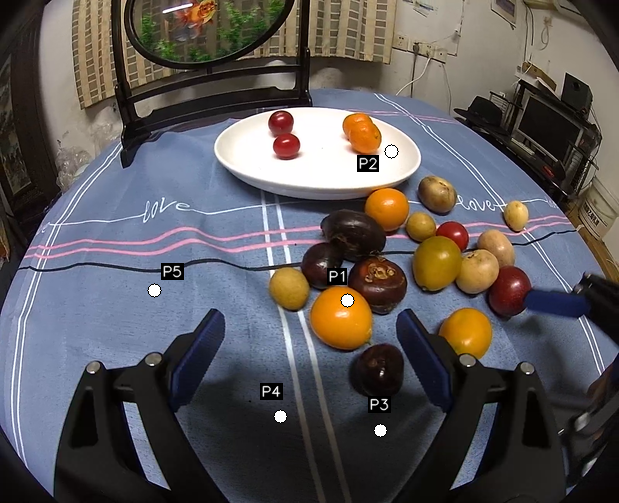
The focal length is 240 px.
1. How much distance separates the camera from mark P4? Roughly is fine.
11 centimeters
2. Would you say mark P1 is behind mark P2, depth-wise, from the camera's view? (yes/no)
No
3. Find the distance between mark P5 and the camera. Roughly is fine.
15 centimeters
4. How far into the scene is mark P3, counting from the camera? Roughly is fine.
10 centimeters
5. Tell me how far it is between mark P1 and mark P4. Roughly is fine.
8 centimeters
